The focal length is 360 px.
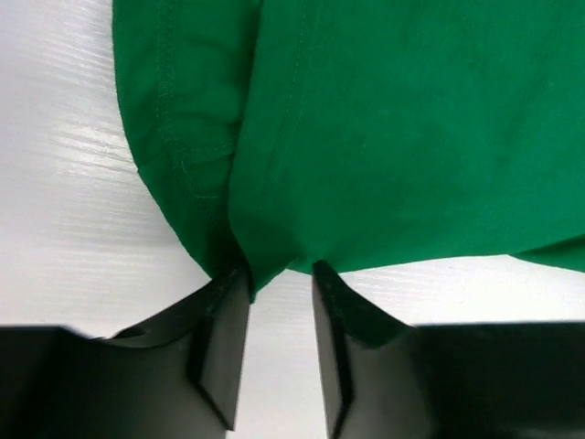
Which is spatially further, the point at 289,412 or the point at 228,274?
the point at 289,412

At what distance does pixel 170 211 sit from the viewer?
0.141 metres

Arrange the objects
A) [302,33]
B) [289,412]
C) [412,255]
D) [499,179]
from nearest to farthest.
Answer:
[302,33] < [499,179] < [412,255] < [289,412]

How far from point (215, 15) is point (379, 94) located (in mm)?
61

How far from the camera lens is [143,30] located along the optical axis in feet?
0.361

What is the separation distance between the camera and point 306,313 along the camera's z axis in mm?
184

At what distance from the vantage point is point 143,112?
0.400 ft

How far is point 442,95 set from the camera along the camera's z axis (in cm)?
13.0

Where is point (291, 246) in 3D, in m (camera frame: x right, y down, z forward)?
(-0.002, 0.009, 0.155)

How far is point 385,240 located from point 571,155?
0.084 m

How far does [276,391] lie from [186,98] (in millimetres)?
168

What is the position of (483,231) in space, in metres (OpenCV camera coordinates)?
(0.085, 0.003, 0.161)

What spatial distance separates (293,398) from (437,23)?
20.3cm

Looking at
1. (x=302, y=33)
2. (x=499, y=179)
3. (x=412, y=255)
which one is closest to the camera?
(x=302, y=33)

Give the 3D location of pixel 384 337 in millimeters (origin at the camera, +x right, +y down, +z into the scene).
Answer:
(18, 22, 71)

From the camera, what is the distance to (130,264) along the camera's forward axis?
0.154 m

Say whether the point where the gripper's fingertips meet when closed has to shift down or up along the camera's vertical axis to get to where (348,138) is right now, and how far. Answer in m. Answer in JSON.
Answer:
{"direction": "up", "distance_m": 0.049}

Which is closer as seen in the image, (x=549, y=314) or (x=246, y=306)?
(x=246, y=306)

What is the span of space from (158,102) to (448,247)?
0.448ft

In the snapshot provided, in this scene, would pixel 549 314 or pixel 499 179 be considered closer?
pixel 499 179

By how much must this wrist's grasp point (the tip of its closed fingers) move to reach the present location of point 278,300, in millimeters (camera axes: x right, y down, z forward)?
(-2, 21, 27)

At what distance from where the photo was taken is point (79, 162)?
13.0 centimetres

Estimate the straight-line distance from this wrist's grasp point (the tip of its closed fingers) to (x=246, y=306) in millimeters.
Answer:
27

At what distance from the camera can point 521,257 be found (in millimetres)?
182

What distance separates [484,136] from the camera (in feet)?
0.455

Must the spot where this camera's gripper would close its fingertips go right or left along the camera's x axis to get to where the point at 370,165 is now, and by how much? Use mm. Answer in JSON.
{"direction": "right", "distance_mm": 36}

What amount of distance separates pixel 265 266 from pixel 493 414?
0.129 meters
